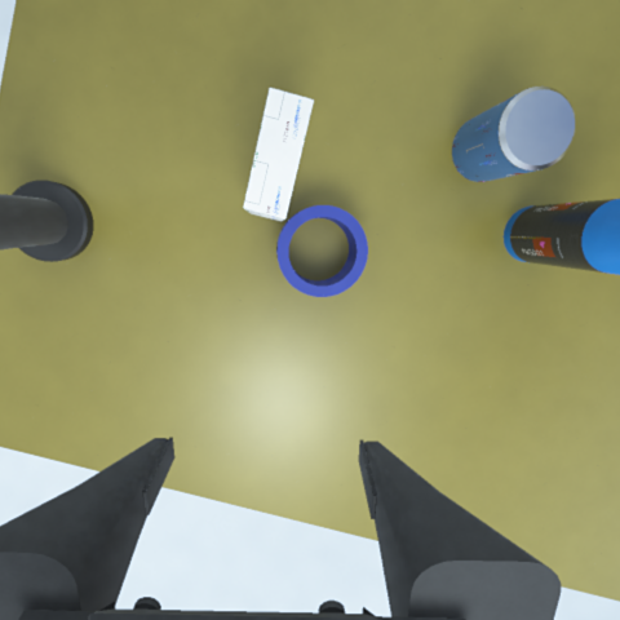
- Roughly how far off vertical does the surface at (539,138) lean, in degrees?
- 90 degrees
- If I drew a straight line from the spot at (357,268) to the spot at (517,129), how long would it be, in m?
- 0.20 m
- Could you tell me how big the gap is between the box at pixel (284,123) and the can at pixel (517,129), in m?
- 0.18 m
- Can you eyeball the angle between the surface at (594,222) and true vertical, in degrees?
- 0 degrees
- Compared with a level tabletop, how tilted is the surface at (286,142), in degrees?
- 0 degrees
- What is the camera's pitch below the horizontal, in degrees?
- 77 degrees
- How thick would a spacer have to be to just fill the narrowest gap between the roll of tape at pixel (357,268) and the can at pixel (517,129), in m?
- 0.14 m
